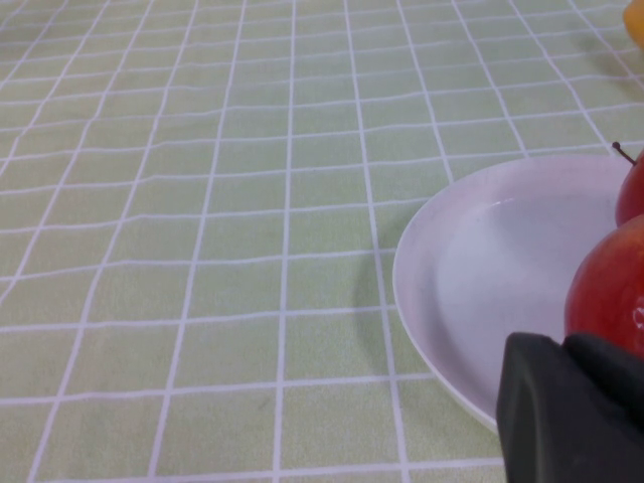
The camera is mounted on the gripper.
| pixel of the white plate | x=483, y=273 |
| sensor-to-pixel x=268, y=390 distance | 0.26 m |
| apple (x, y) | x=609, y=292 |
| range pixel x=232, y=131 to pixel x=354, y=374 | 0.22 m |
